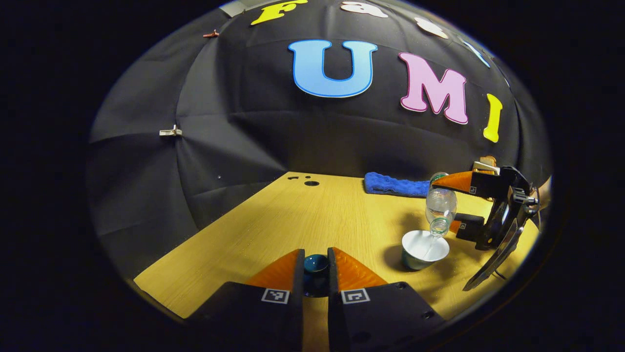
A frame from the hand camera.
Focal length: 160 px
Operator: distance from camera to the worktop at (293, 220)? Use a full sentence.
Robot: Along the camera's viewing axis, the worktop at (293, 220) is 0.319 m out.
Operator: how far is the worktop at (293, 220) from the spot at pixel (318, 133) in real life
Use a full sentence.
Robot: Going straight from the spot at pixel (318, 133) to the worktop at (293, 220) covers 0.396 m.
Operator: the depth at the spot at pixel (239, 168)? Use a full sentence.
Robot: The camera depth at the spot at pixel (239, 168) is 0.648 m.
Operator: How far is the spot at pixel (286, 143) from where the picture was taken? Use a full sentence.
Robot: The camera's distance to the spot at pixel (286, 143) comes out to 0.618 m.
Operator: Depth estimate for the spot at pixel (426, 112), please. Use a full sentence.
Robot: The camera's distance to the spot at pixel (426, 112) comes out to 0.416 m.
Operator: How much distance lies between the spot at pixel (426, 112) and the spot at pixel (239, 168), point to point? Use a full sentence.
Robot: distance from the spot at pixel (426, 112) to the spot at pixel (239, 168) is roughly 0.822 m
